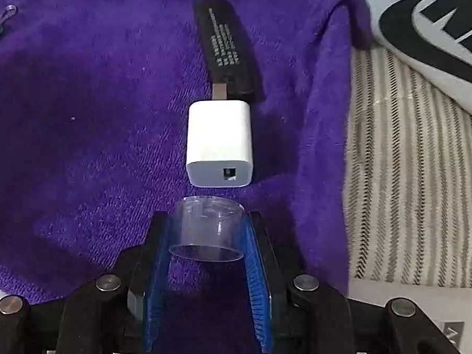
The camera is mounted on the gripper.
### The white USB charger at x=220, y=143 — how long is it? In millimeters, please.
Somewhere around 37 millimeters.

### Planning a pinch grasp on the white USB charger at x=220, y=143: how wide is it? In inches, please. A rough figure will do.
I'd say 1 inch.

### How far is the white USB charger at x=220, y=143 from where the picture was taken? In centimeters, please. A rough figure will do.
Roughly 12 centimeters from the viewpoint.

